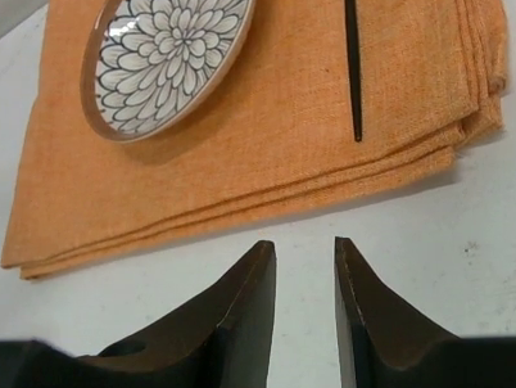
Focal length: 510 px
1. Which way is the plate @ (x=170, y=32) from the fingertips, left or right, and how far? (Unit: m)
Roughly 0.127 meters left.
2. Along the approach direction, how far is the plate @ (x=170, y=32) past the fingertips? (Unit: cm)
30.9 centimeters from the fingertips.
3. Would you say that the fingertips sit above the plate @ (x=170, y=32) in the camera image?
No.
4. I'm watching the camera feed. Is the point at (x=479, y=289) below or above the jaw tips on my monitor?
In the picture, the point at (x=479, y=289) is below the jaw tips.
